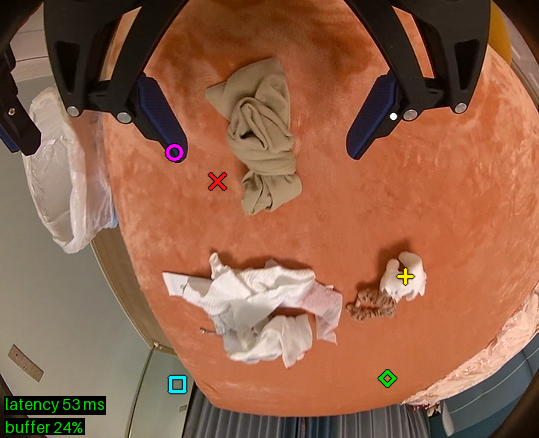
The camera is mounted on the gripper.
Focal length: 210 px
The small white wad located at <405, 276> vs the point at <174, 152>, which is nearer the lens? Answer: The point at <174, 152>, I think.
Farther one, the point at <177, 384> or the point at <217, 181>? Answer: The point at <177, 384>, I'd say.
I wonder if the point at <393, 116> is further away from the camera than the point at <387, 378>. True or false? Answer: False.
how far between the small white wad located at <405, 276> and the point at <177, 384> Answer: ~209.3 centimeters
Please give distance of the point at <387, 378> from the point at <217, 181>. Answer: That's roughly 77.9 centimeters.
